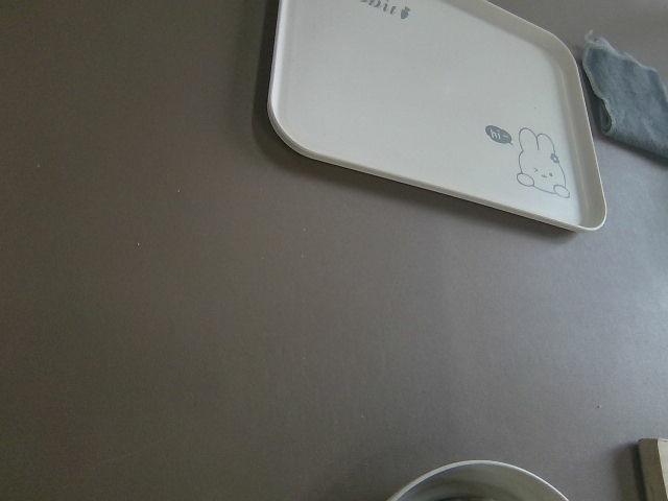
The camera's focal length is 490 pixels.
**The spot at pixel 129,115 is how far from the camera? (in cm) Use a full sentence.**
In camera coordinates, the spot at pixel 129,115 has a depth of 28.0 cm.

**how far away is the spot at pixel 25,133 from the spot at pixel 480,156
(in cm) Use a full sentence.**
In the real scene, the spot at pixel 480,156 and the spot at pixel 25,133 are separated by 31.3 cm, point to point.

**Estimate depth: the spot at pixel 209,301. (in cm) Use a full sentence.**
The spot at pixel 209,301 lies at roughly 26.3 cm from the camera.

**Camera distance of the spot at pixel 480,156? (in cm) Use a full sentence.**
The estimated depth of the spot at pixel 480,156 from the camera is 39.2 cm.

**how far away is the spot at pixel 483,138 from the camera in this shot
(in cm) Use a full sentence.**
The spot at pixel 483,138 sits 40.1 cm from the camera.

